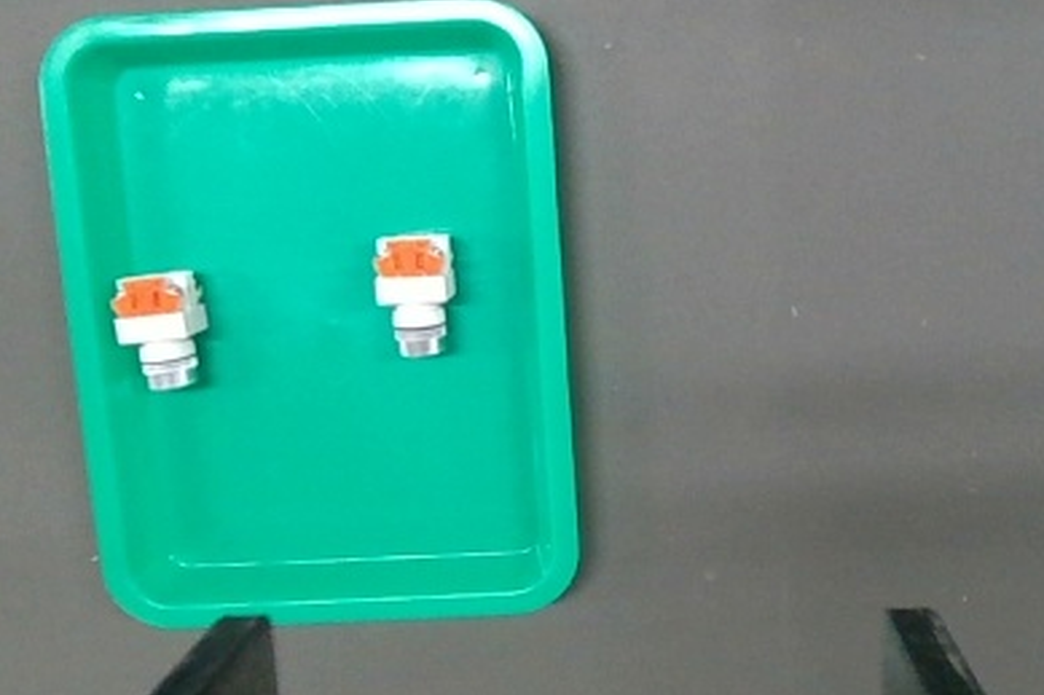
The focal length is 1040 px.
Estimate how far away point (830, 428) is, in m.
0.59
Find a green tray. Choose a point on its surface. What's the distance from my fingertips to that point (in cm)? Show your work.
Where the fingertips would meet: at (584, 681), depth ≈ 16.4 cm
Green tray: at (334, 478), depth ≈ 59.1 cm
Forward = object depth - fingertip depth = 59.1 - 16.4 = 42.7 cm
Right of the fingertips ≈ -16.9 cm
Down from the fingertips ≈ 4.6 cm
Total distance = √(forward² + right² + down²) = √(42.7² + (-16.9)² + 4.6²) = 46.2 cm
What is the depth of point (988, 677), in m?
0.61
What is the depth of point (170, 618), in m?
0.58
